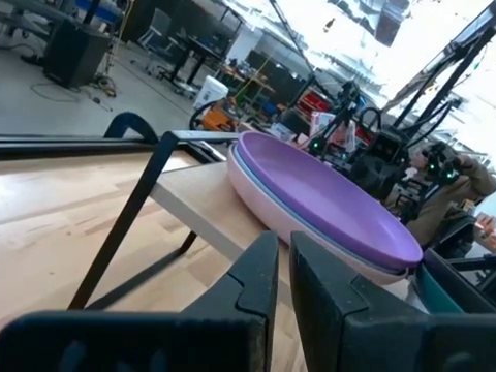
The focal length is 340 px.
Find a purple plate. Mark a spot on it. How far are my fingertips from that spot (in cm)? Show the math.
Where the fingertips would meet: pixel (287, 247), depth ≈ 11.0 cm
Purple plate: pixel (329, 200), depth ≈ 34.3 cm
Forward = object depth - fingertip depth = 34.3 - 11.0 = 23.3 cm
Right of the fingertips ≈ 6.4 cm
Down from the fingertips ≈ -0.7 cm
Straight-line distance = √(forward² + right² + down²) = √(23.3² + 6.4² + (-0.7)²) = 24.2 cm
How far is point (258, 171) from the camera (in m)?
0.24
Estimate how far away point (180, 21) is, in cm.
549.1
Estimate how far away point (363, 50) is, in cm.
491.2
